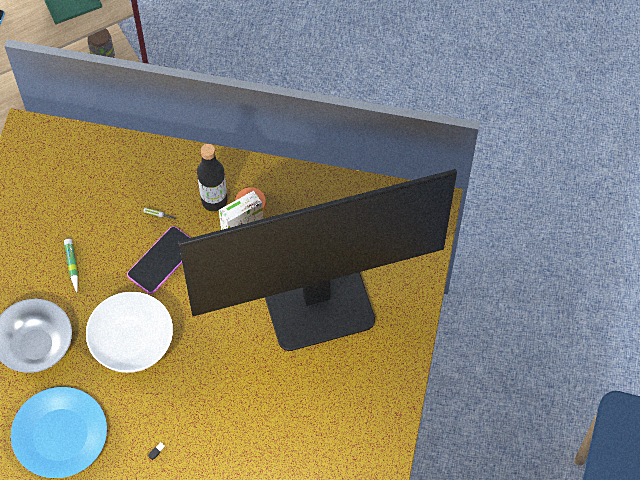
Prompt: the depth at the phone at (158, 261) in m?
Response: 3.38

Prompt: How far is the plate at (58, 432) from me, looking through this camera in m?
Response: 3.21

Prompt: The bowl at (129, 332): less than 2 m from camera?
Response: no

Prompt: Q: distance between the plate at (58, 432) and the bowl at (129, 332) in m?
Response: 0.27

